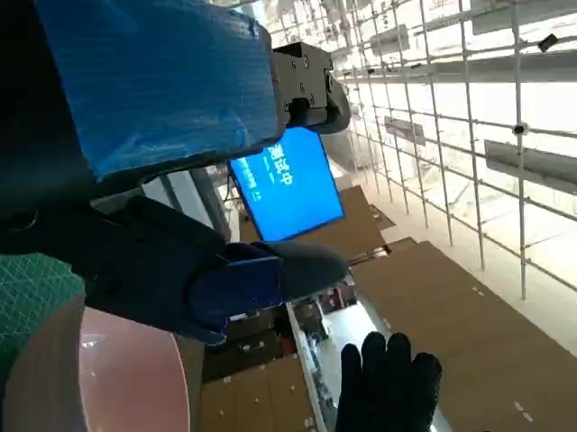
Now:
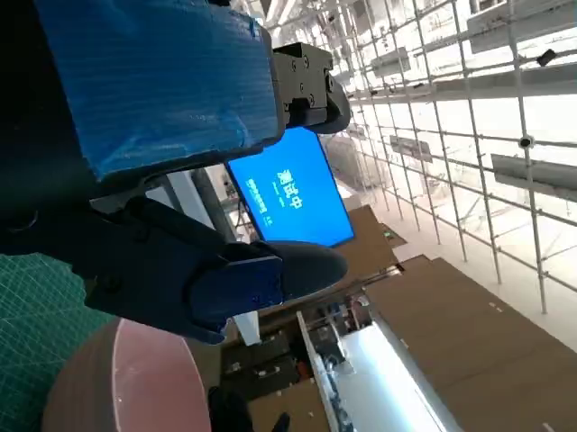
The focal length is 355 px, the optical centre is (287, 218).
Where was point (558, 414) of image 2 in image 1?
[528, 393]
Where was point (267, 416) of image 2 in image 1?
[249, 388]
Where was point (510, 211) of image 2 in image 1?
[499, 197]
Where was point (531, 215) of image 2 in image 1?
[519, 203]
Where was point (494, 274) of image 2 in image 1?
[478, 260]
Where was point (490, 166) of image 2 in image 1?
[483, 151]
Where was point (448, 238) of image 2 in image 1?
[436, 222]
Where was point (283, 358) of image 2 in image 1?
[267, 333]
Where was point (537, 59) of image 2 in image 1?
[538, 44]
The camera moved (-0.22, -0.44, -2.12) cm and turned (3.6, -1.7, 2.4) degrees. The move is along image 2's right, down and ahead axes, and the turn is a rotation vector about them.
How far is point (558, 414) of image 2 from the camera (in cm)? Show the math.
In image 1: (528, 393)
Lens distortion: small
Without the rotation = (528, 393) rotated by (-3.6, 1.7, -2.4) degrees = (560, 415)
Shift in x = 560 − 558 = 2 px, too small to triangulate
Estimated depth ≈ 176.7 cm
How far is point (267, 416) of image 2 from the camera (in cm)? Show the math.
In image 1: (249, 388)
Lens distortion: small
Without the rotation = (249, 388) rotated by (-3.6, 1.7, -2.4) degrees = (266, 417)
Shift in x = 266 − 267 = -1 px, too small to triangulate
Estimated depth ≈ 233.3 cm
